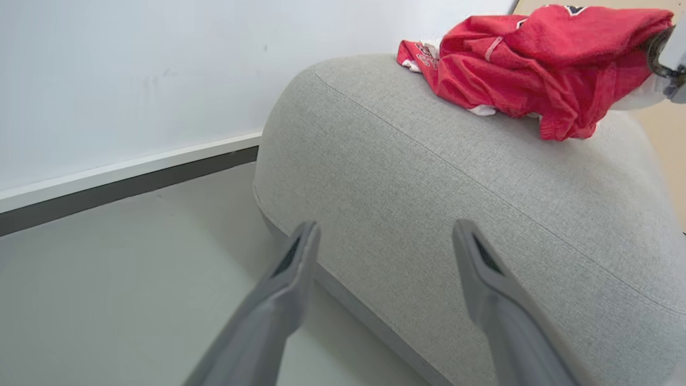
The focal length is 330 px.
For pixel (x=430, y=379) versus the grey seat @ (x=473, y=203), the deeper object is pixel (x=430, y=379).
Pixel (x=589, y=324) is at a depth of 26.9cm.
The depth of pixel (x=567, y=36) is 32.3cm.
